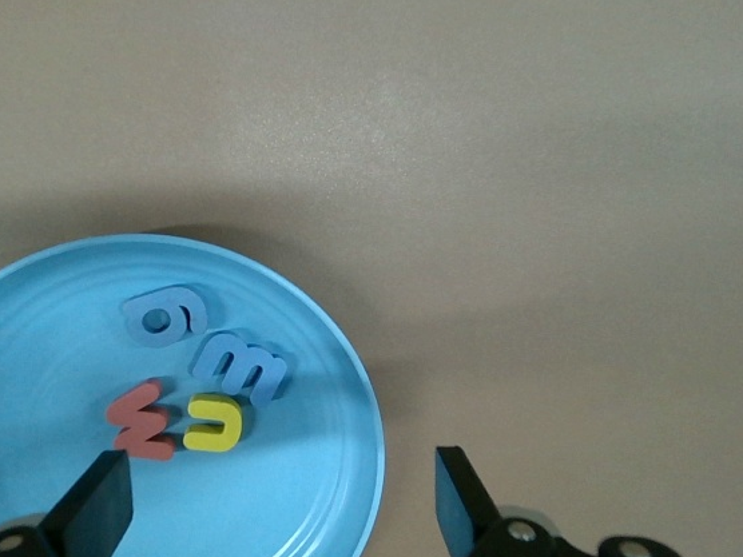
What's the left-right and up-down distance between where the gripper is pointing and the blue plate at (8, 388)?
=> left: 11.9 cm / up: 0.2 cm
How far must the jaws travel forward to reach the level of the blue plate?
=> approximately 5.4 cm
